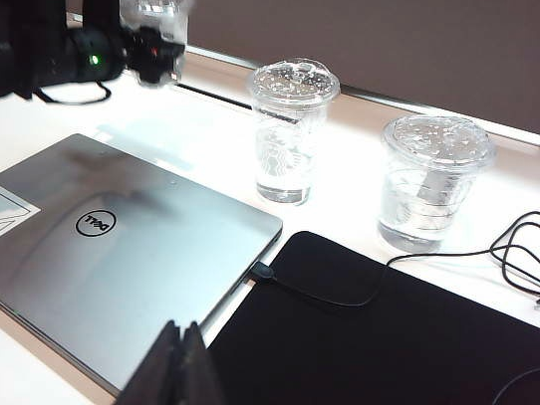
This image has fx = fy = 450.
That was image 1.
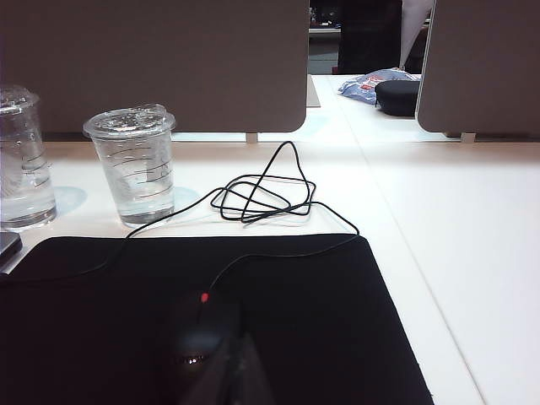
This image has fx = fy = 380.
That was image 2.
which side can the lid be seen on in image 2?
Left.
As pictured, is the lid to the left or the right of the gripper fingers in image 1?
Right.
